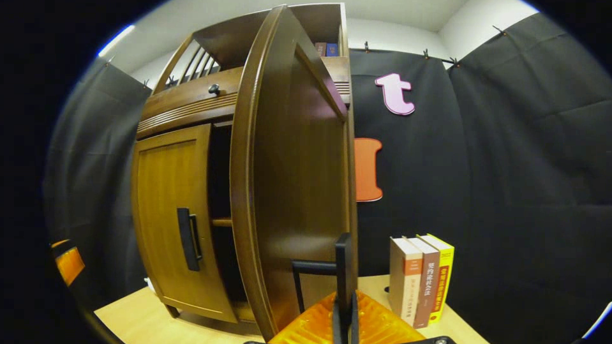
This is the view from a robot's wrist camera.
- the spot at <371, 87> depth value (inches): 37.6
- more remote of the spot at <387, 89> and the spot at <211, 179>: spot at <387, 89>
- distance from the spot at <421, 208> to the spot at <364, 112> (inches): 23.5
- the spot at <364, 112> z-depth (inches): 36.8
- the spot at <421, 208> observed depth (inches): 32.5
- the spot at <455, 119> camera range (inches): 33.7
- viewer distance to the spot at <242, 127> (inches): 4.8
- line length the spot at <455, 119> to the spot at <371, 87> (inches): 19.6
